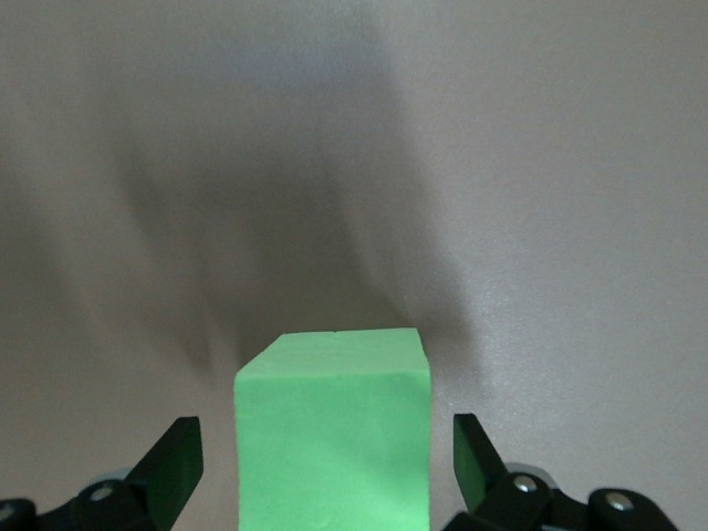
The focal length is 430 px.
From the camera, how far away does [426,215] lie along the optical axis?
0.585ft

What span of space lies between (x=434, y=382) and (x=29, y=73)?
220mm

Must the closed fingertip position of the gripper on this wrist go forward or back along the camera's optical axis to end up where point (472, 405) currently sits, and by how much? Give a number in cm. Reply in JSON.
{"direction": "forward", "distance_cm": 1.9}

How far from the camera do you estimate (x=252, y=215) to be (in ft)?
0.600

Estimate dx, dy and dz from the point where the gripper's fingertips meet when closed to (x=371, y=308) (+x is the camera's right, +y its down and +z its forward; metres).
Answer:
(0.017, -0.042, 0.019)

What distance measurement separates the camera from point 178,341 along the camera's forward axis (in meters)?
0.189

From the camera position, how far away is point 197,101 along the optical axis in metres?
0.181

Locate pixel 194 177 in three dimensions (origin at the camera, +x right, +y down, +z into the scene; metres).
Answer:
(-0.070, -0.039, 0.183)

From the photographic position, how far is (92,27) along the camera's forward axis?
0.181 metres

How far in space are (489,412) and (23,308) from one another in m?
0.212

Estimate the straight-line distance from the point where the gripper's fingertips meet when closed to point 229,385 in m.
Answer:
0.053

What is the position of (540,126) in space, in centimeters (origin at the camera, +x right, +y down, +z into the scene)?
(7.5, -5.7, 17.3)

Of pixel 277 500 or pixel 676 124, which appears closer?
pixel 277 500

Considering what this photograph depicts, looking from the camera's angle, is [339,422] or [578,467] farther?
[578,467]

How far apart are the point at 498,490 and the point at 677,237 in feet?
0.449

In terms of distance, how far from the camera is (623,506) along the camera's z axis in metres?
0.093

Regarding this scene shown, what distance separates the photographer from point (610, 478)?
7.15 inches

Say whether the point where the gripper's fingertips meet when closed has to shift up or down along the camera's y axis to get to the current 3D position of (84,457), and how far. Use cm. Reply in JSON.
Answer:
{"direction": "down", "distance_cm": 2.8}

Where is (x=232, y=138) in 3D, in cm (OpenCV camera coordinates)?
(-5.2, -5.4, 18.1)

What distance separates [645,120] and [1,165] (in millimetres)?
274

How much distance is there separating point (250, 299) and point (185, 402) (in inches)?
2.21

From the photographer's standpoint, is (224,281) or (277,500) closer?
(277,500)

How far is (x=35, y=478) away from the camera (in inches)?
7.80

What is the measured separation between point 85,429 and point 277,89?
0.176 metres

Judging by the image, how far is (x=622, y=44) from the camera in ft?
0.555
